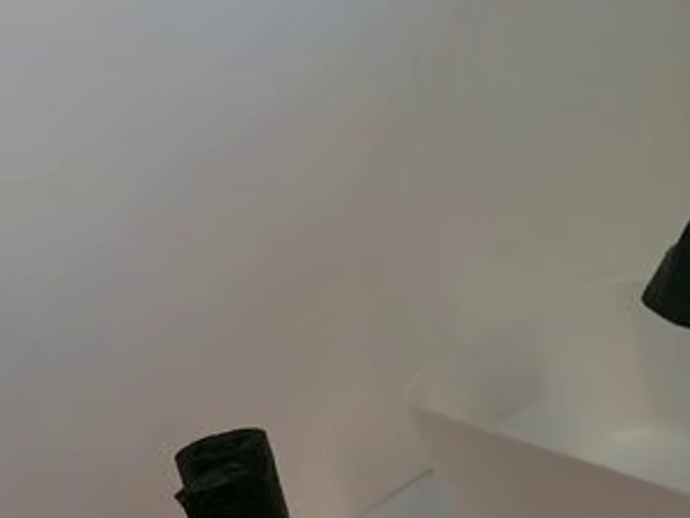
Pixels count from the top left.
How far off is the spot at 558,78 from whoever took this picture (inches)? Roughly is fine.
It's 28in away.

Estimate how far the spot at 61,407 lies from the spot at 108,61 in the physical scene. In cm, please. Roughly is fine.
Roughly 20cm in a straight line.

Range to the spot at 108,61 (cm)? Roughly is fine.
The camera is 51cm from the spot at 108,61.

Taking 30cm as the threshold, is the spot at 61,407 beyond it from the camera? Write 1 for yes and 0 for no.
1

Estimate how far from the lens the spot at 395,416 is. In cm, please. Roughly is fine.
It's 65cm away.

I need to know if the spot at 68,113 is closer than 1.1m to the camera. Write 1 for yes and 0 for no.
1

